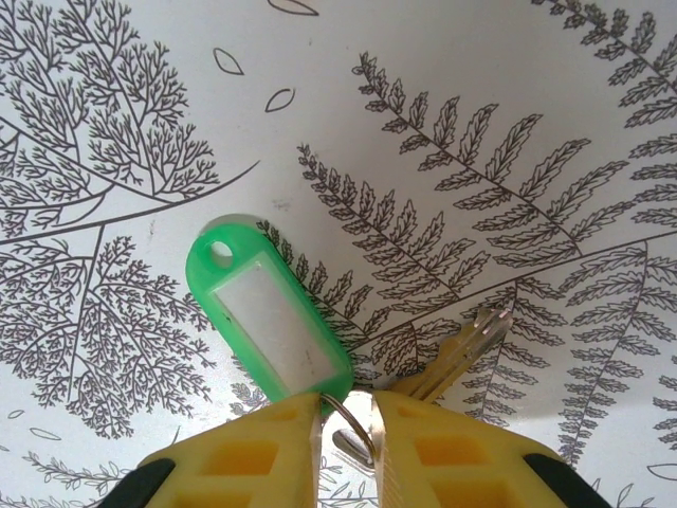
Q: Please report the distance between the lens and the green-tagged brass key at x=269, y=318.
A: The range from the camera to the green-tagged brass key at x=269, y=318 is 3.5 inches.
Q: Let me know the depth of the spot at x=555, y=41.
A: Relative to the camera, the spot at x=555, y=41 sits at a depth of 2.8 inches.
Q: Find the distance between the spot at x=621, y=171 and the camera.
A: The range from the camera to the spot at x=621, y=171 is 2.9 inches.
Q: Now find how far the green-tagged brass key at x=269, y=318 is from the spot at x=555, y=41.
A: The estimated distance from the green-tagged brass key at x=269, y=318 to the spot at x=555, y=41 is 3.0 inches.
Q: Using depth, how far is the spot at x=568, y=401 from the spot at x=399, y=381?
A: From the spot at x=568, y=401 to the spot at x=399, y=381 it is 1.5 inches.
